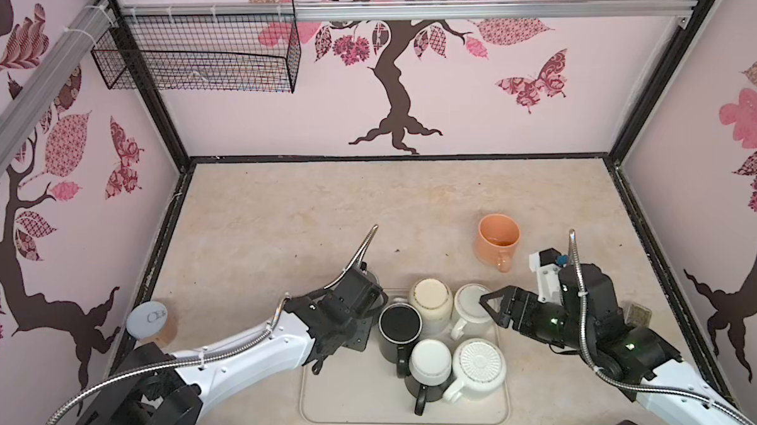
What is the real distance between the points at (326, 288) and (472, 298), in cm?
32.4
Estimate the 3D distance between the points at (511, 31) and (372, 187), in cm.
49.2
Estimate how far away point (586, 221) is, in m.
1.10
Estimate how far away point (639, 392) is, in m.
0.56
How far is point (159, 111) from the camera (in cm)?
110.4
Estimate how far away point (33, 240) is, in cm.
74.2
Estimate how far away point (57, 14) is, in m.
0.77
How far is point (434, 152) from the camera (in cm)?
123.6
